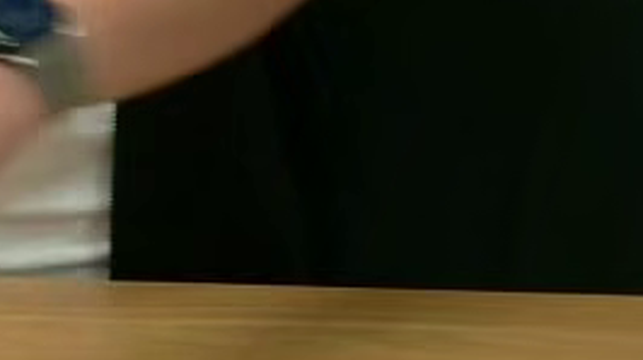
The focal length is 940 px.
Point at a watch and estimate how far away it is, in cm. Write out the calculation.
Position in the image: (6, 18)
Endpoints: (8, 66), (59, 5)
Span in pixels = sqrt((59 - 8)^2 + (66 - 5)^2) = 80 px
Physical span ≈ 3.5 cm
Depth = focal length * physical span / span in pixels = 940 * 3.5 / 80 = 41.1 cm
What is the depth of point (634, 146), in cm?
88.6
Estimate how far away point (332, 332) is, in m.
0.591
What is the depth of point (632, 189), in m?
0.902
